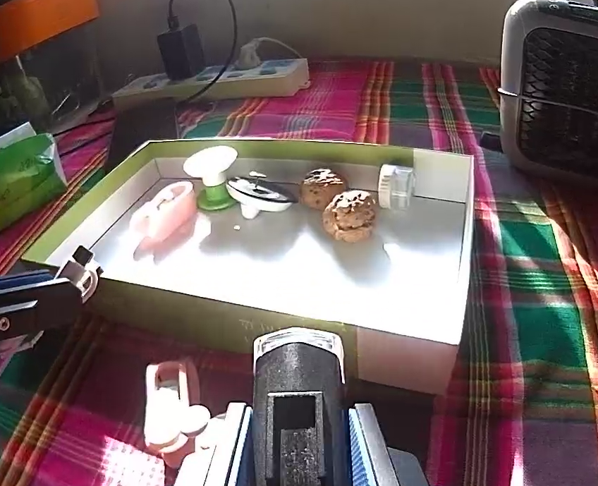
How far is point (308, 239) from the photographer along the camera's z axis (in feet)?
0.838

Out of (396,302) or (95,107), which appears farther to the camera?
(95,107)

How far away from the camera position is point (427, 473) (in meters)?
0.141

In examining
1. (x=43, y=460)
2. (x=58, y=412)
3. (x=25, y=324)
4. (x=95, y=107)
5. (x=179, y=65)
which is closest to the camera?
(x=25, y=324)

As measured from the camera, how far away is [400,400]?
16.8cm

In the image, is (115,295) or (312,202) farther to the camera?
(312,202)

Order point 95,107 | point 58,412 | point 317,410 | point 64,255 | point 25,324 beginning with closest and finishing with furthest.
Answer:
point 317,410, point 25,324, point 58,412, point 64,255, point 95,107

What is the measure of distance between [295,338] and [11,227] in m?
0.345

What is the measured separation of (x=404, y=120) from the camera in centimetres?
38.8

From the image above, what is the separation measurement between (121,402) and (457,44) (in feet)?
1.885

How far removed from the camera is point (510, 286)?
0.210 meters

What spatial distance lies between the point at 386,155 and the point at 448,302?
0.352 ft

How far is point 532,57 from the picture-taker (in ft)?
0.784

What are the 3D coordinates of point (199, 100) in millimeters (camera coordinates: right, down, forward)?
(-118, -175, 498)

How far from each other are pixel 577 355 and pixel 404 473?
0.462 ft

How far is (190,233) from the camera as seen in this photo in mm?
277

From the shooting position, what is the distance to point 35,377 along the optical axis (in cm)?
20.0

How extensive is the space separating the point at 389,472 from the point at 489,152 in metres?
0.305

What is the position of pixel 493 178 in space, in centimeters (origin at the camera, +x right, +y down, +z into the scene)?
(14.1, -5.0, 29.3)

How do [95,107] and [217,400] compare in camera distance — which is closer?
[217,400]

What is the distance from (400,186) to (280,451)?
190mm

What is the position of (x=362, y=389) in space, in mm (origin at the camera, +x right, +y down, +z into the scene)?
(27, 61, 174)

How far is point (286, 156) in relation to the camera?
292 millimetres
